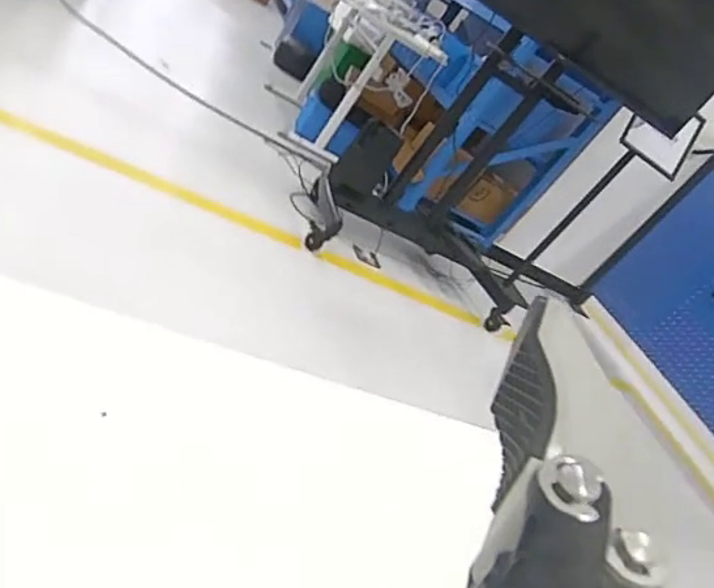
Q1. Calculate the distance from the spot at pixel (x=248, y=78) to the spot at pixel (x=9, y=150). [m] Leave out the unit.
A1. 2.06

Q2. What's the camera depth reading for the spot at pixel (x=323, y=243)? [m] Leave out the unit.
A2. 2.49

Q3. I'd like the distance from the camera to the spot at pixel (x=248, y=78). [m] Leave out the unit.
A3. 3.51

Q4. Need depth of the spot at pixel (x=9, y=150) from the camera. [m] Leave out the unit.
A4. 1.65

Q5. The spot at pixel (x=410, y=245) or the spot at pixel (x=651, y=359): which one is nearer the camera?
A5. spot at pixel (x=410, y=245)

